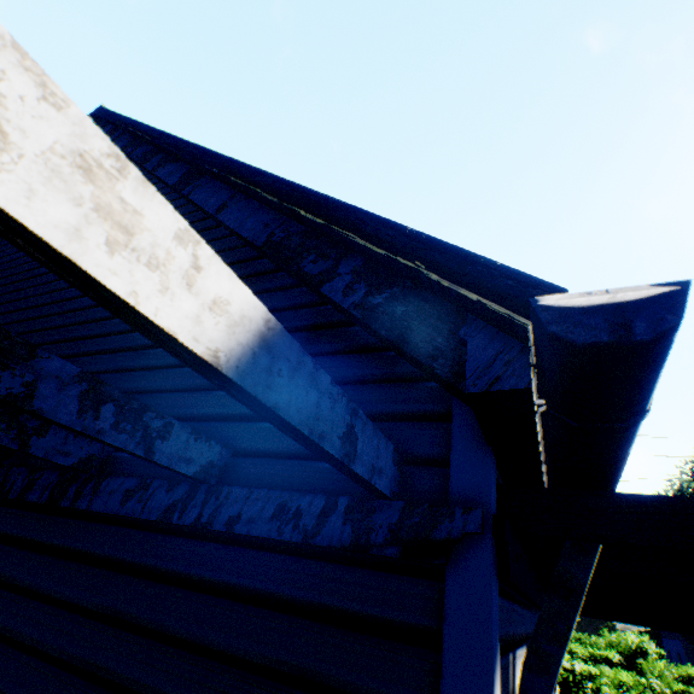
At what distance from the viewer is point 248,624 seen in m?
1.30

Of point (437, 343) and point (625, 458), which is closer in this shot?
point (437, 343)

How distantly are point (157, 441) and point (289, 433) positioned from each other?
0.80m

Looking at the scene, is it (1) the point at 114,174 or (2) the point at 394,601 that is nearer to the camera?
(1) the point at 114,174

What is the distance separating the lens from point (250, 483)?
1604 mm

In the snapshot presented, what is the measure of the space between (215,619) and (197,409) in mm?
938

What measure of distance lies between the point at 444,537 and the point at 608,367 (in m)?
0.69

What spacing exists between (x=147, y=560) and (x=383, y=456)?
1140mm

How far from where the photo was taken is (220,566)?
4.78ft

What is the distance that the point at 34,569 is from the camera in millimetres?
1855

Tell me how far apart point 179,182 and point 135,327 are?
8.49 ft

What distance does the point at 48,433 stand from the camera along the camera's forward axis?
1.82 metres

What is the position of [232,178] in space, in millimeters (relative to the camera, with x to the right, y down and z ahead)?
(-629, -933, 2154)

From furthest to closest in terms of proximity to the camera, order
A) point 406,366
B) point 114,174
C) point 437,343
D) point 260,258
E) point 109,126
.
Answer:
point 109,126 → point 260,258 → point 406,366 → point 437,343 → point 114,174

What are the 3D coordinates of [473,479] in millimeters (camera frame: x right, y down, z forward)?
(409, 426, 1227)

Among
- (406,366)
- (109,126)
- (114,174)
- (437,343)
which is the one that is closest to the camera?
(114,174)

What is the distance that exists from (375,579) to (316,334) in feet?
3.57

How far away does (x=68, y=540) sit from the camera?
187 centimetres

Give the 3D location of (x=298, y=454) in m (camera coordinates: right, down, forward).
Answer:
(-0.19, 0.44, 1.58)

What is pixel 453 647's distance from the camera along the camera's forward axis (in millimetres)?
1022

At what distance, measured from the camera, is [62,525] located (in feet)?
6.35

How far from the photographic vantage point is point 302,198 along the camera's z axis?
170 cm

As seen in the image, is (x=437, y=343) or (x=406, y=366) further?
(x=406, y=366)
